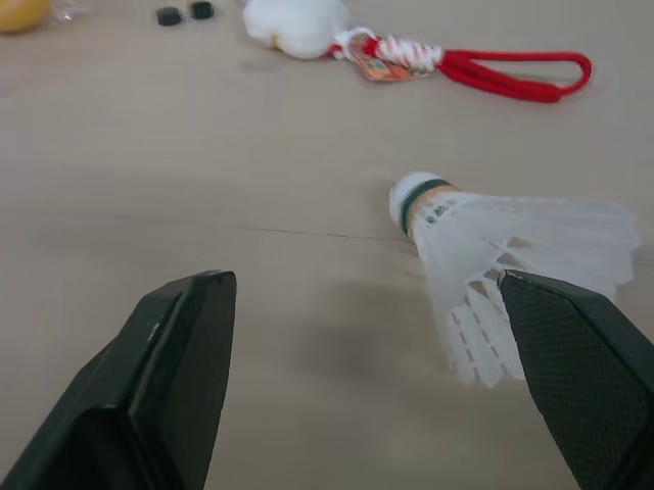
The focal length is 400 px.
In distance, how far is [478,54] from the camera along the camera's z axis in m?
0.254

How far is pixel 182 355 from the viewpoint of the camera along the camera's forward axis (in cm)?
6.4

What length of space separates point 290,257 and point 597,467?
11.0cm

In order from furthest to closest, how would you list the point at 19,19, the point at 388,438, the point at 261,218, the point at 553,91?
1. the point at 19,19
2. the point at 553,91
3. the point at 261,218
4. the point at 388,438

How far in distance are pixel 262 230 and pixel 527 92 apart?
17.8 cm

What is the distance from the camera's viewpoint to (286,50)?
0.275m

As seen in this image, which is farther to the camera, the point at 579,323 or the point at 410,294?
the point at 410,294

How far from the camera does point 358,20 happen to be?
31.6cm

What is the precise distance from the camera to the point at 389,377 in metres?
0.115

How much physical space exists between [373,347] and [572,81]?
223mm

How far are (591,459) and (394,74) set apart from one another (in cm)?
24.1

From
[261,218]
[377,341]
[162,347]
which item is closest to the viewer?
[162,347]

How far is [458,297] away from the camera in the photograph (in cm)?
12.0

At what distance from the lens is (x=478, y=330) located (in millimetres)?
115

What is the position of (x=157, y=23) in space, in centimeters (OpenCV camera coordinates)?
(-14.1, -18.4, 32.5)

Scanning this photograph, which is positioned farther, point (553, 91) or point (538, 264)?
point (553, 91)

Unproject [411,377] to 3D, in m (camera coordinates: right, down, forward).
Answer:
(0.024, 0.038, 0.115)

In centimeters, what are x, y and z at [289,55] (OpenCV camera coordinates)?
(-2.7, -13.5, 27.9)

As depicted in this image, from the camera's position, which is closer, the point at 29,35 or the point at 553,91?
the point at 553,91

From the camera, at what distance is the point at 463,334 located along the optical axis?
117mm

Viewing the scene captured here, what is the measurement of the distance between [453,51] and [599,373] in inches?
9.56

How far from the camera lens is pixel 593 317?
0.224ft
